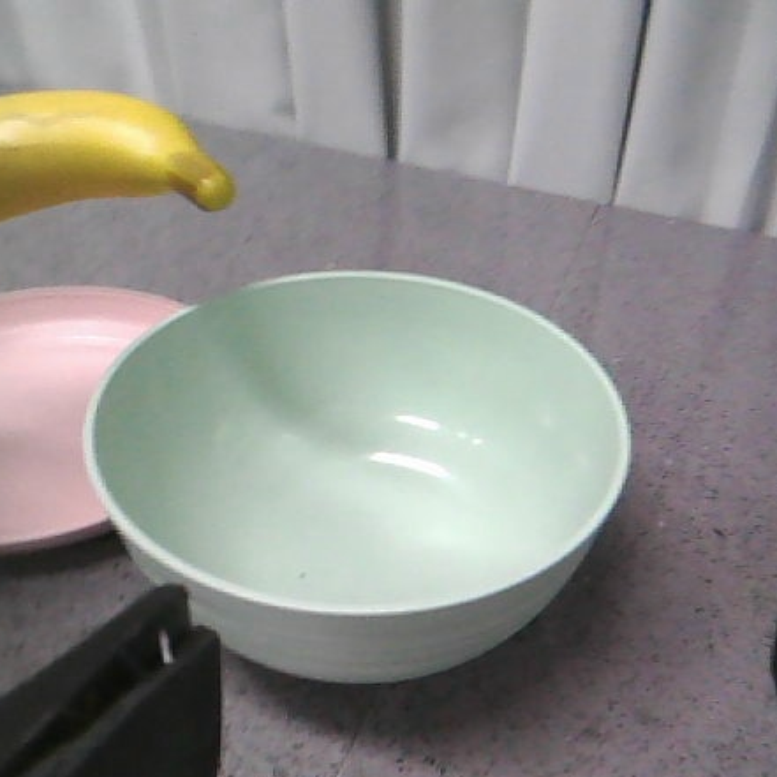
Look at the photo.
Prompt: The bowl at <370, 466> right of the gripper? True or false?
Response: False

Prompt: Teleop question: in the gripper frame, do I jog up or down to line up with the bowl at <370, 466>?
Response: down

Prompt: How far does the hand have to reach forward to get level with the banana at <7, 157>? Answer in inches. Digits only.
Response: 9

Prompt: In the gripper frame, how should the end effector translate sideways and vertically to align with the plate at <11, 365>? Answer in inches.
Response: 10 to the left, 3 down

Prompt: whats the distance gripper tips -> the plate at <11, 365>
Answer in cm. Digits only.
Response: 44

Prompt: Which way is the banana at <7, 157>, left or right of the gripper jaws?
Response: left

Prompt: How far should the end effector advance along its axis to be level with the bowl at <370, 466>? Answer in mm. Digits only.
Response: 278

